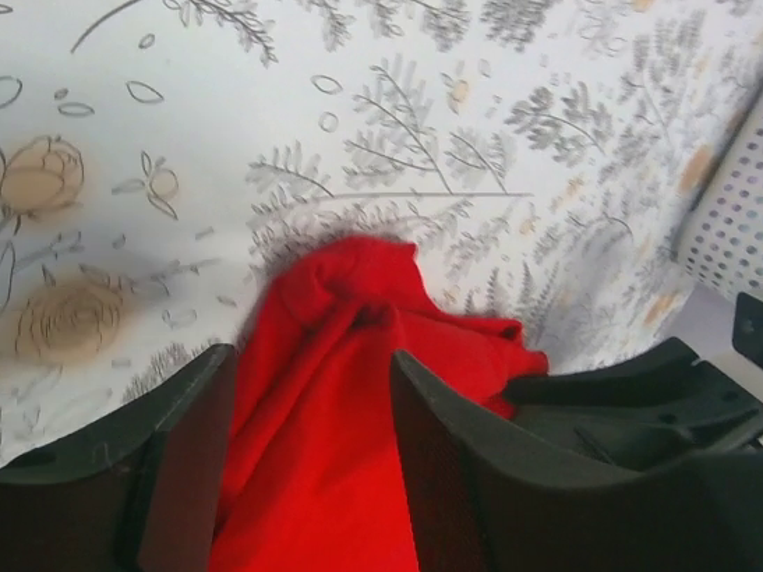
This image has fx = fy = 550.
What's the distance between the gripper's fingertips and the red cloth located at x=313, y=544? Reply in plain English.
The red cloth located at x=313, y=544 is located 131 millimetres from the end effector's fingertips.
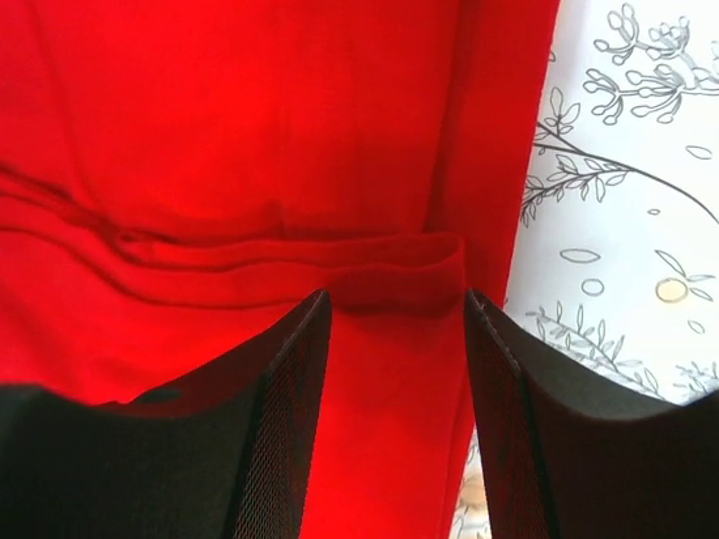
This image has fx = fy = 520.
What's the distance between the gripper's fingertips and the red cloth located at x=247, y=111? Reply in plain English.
The red cloth located at x=247, y=111 is located 74 millimetres from the end effector's fingertips.
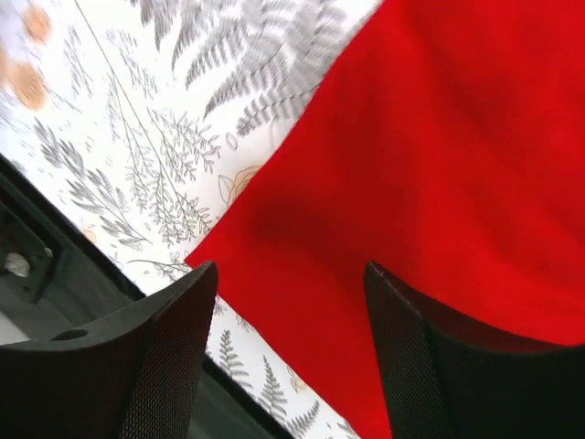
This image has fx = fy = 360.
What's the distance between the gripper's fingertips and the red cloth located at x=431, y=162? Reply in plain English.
The red cloth located at x=431, y=162 is located 74 millimetres from the end effector's fingertips.
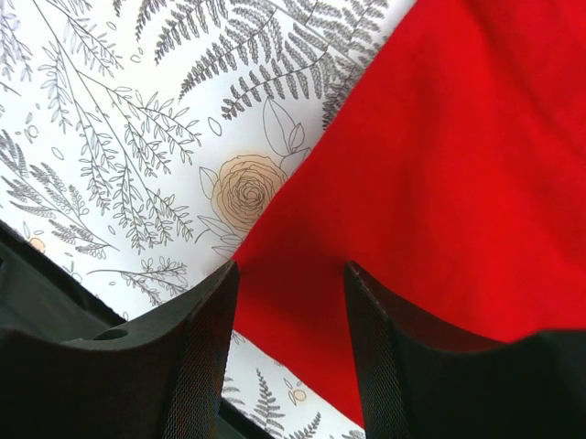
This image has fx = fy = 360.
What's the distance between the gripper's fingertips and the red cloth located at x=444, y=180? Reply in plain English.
The red cloth located at x=444, y=180 is located 72 millimetres from the end effector's fingertips.
